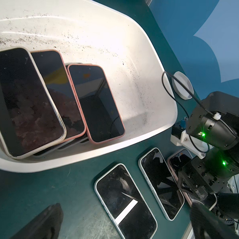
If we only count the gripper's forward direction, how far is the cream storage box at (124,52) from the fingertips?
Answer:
about 36.3 centimeters
